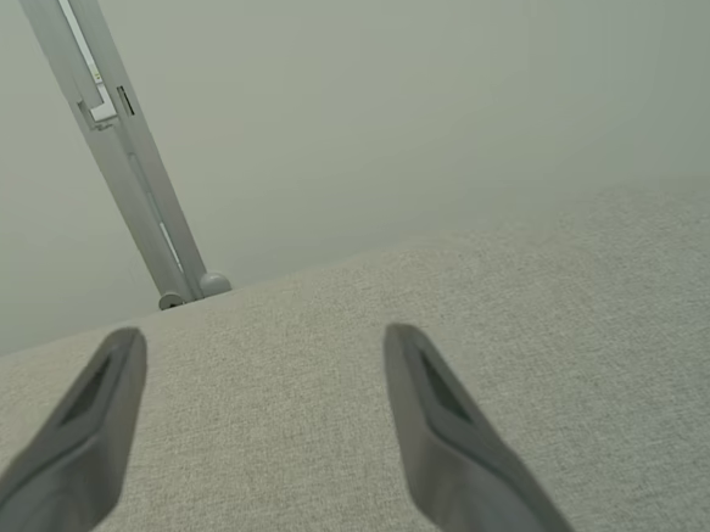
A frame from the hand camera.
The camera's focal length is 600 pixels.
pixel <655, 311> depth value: 337 mm
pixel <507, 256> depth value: 412 mm
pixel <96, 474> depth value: 78 mm
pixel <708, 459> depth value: 255 mm
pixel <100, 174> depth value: 667 mm
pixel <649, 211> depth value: 429 mm
